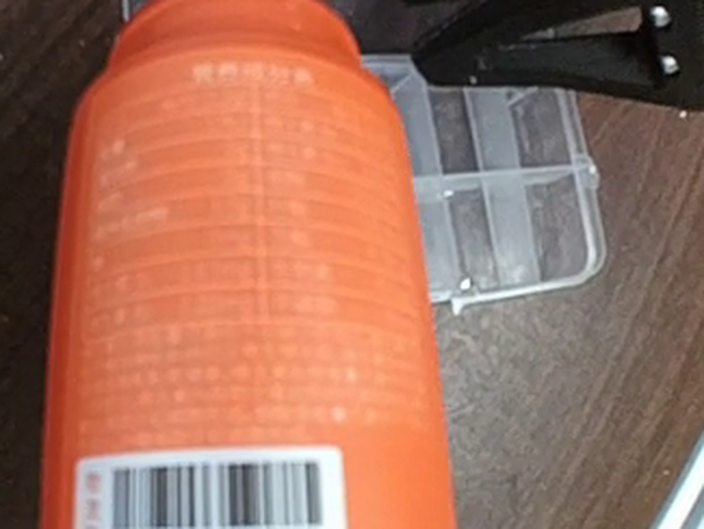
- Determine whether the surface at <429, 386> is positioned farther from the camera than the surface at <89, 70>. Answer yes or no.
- no
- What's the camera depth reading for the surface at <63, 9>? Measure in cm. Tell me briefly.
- Somewhere near 17.7 cm.
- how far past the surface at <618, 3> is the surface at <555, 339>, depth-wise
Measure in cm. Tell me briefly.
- 7.7 cm more distance.
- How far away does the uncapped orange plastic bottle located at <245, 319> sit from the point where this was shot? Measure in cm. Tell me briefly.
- 7.2 cm, roughly.
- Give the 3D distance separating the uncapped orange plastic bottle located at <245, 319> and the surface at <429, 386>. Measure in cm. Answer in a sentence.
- The distance is about 2.4 cm.
